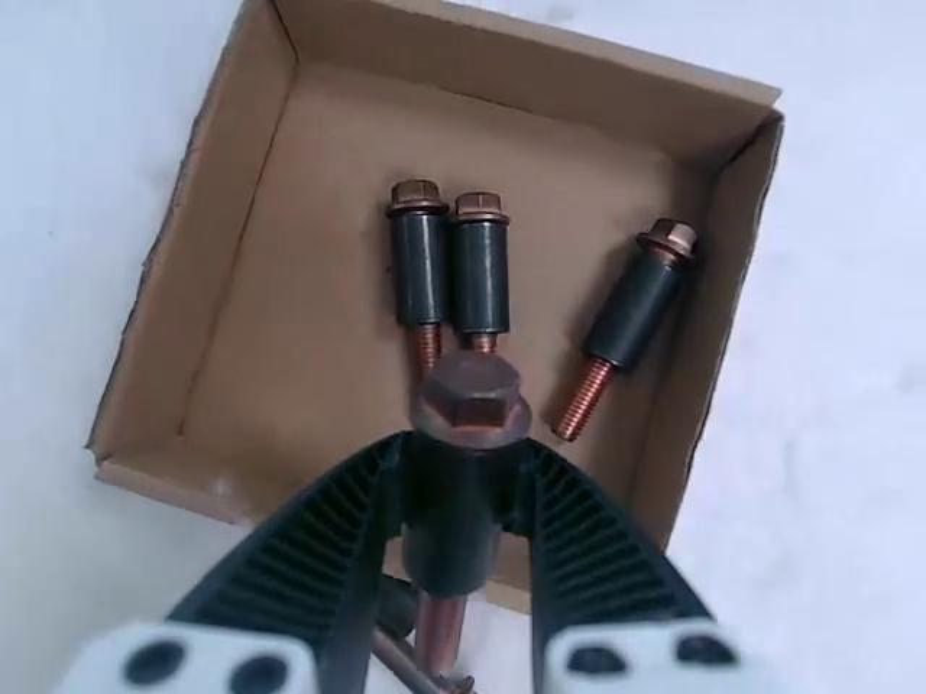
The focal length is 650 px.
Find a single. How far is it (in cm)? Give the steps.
Pixel: (637, 310)
Edge pixels: (567, 442), (679, 222)
Size in the image = sqrt((679 - 567)^2 + (442 - 222)^2) = 247 px
Actual size: about 7.6 cm
Depth = focal length * actual size / size in the image = 650 * 7.6 / 247 = 20.0 cm
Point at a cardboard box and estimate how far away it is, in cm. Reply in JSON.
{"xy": [557, 74], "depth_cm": 19.7}
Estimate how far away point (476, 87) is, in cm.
21.6
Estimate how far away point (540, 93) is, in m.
0.210
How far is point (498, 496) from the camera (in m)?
0.119
